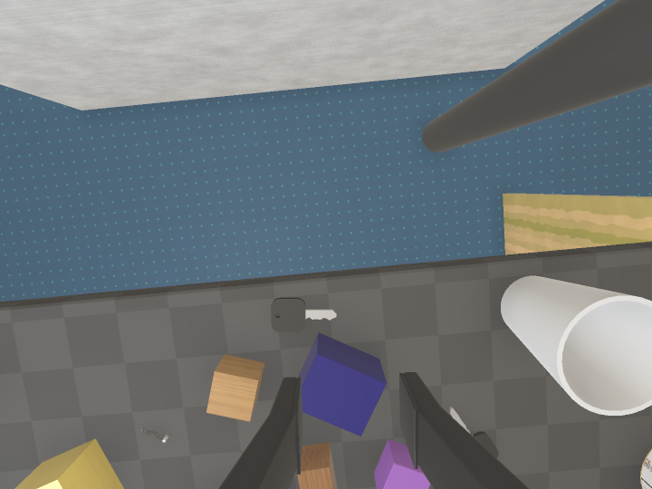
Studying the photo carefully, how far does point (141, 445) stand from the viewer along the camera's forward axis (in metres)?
0.364

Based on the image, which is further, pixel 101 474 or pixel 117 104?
pixel 117 104

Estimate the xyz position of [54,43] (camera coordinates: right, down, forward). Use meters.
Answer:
(-0.442, -0.329, 0.701)

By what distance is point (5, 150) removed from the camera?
1198 millimetres

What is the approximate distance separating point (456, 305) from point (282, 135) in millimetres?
940

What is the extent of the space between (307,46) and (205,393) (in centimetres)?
70.2

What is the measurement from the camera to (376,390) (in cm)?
30.9

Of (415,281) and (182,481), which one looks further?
(182,481)

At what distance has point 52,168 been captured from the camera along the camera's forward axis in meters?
1.204

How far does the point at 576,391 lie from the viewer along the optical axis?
25.8cm

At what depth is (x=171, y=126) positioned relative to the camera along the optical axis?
1188 millimetres

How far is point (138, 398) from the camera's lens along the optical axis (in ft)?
1.177

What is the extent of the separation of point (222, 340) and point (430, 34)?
745 mm

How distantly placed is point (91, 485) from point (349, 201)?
0.961 metres

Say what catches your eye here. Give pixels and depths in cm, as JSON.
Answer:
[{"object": "cube", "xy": [398, 469], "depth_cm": 33.0}, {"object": "cup", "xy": [592, 346], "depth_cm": 30.1}, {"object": "bolt", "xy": [155, 435], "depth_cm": 35.8}, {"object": "block", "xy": [340, 384], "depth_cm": 30.8}, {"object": "key", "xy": [294, 314], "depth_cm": 34.5}]

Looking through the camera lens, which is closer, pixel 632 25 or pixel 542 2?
pixel 632 25

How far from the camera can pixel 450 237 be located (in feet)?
4.018

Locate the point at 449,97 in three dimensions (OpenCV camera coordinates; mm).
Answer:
(338, -402, 1175)
